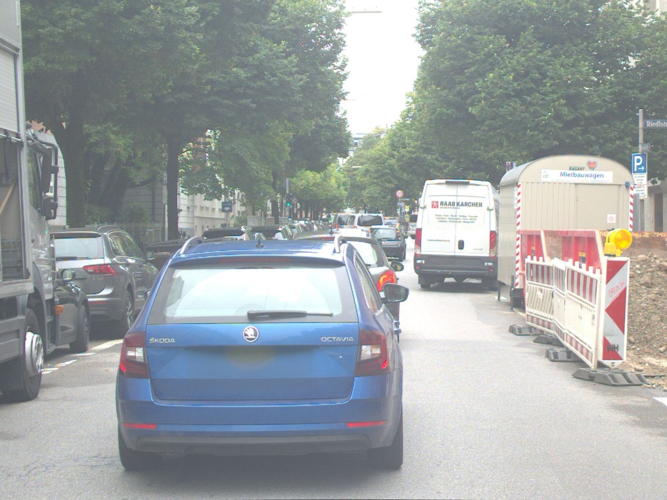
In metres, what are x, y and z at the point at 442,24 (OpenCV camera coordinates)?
(3.21, -6.61, 42.05)

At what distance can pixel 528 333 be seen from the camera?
20.5m

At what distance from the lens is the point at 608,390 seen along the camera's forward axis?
1400 cm

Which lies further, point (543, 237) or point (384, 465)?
point (543, 237)

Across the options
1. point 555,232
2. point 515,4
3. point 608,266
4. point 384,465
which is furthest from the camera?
point 515,4

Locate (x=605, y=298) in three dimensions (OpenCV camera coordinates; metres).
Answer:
(2.79, 0.50, 14.61)

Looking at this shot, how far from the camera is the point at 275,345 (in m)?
7.82

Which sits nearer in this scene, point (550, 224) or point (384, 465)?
point (384, 465)

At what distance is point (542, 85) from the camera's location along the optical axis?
38.3 m

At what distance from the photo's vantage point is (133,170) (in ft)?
184

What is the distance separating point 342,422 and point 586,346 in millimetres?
7452

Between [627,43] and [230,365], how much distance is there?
33207mm

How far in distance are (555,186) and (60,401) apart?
14.9 meters

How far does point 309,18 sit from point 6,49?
980 inches

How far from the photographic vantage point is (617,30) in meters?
40.2

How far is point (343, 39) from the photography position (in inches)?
1461

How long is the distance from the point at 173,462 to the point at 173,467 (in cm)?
23

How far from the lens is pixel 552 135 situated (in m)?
38.0

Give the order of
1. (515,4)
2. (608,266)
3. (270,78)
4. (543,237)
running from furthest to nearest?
(515,4) > (270,78) > (543,237) > (608,266)

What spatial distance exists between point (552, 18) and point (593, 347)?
91.2 ft

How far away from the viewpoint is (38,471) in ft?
30.2

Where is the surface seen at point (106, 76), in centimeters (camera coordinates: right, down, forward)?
(-432, -329, 2721)
